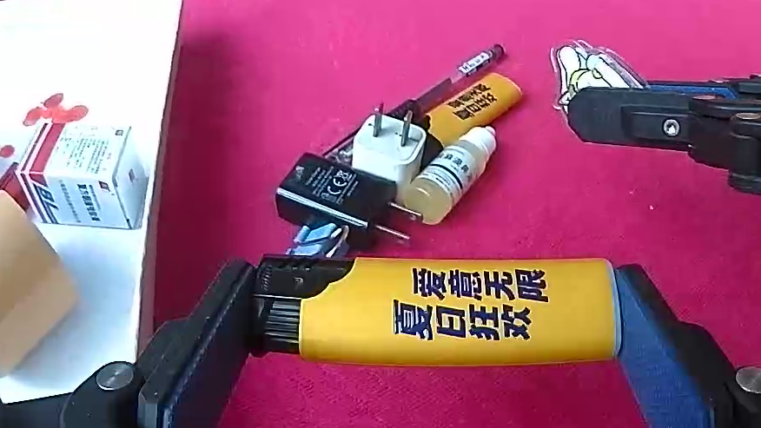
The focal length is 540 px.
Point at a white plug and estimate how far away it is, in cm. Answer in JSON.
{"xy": [387, 148], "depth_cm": 22.3}
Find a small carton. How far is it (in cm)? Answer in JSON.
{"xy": [79, 171], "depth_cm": 17.8}
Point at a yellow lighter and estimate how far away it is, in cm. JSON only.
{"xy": [383, 312], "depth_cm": 10.4}
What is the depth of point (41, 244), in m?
0.142
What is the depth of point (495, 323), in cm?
10.3
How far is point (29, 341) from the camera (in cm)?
13.6
